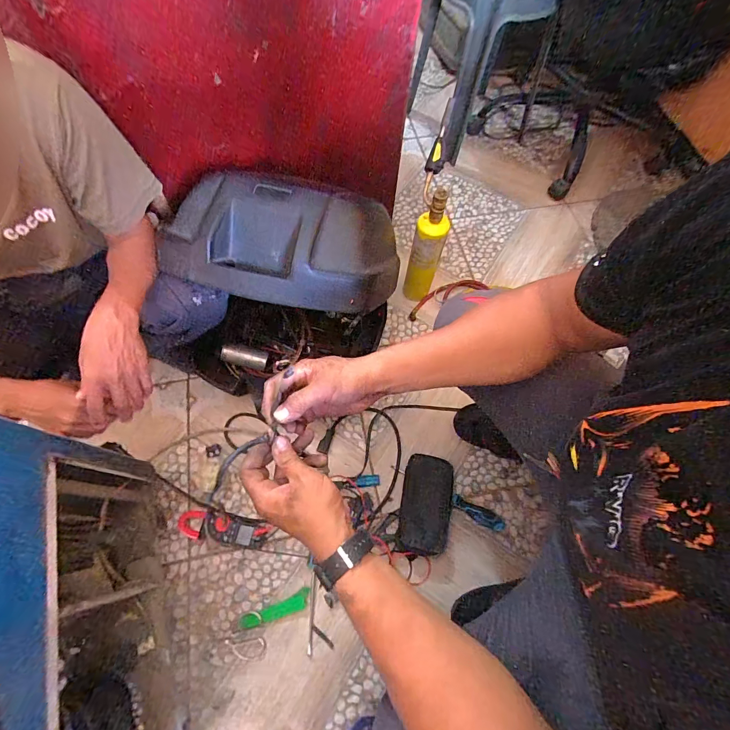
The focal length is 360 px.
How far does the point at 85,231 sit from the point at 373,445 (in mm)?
661

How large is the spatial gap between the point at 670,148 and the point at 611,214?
0.404 m

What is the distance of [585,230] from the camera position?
3.592ft

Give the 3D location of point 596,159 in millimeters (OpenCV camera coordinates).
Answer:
(791, -699, 1213)

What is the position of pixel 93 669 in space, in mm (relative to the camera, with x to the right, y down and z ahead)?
(-419, 471, 549)

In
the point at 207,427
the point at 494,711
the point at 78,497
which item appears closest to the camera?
the point at 494,711

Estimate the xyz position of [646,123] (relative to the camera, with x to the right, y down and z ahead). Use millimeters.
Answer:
(964, -830, 1219)

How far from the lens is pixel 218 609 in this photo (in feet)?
2.244

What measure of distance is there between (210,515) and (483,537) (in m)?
0.573

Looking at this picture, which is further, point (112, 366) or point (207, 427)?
point (207, 427)

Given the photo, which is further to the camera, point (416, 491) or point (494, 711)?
point (416, 491)

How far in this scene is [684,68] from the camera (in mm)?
1007

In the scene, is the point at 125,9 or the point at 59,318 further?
the point at 59,318

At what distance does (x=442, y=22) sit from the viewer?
1198mm

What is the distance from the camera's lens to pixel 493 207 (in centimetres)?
114.9

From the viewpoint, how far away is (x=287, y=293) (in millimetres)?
524

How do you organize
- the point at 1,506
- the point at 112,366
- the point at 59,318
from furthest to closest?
the point at 59,318 → the point at 112,366 → the point at 1,506

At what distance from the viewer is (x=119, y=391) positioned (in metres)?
0.477

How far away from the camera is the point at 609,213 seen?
105.6cm

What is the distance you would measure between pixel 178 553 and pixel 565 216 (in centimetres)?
139.4

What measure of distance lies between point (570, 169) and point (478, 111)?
14.57 inches

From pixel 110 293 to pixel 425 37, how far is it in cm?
144.0

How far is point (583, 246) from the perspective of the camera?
3.497ft
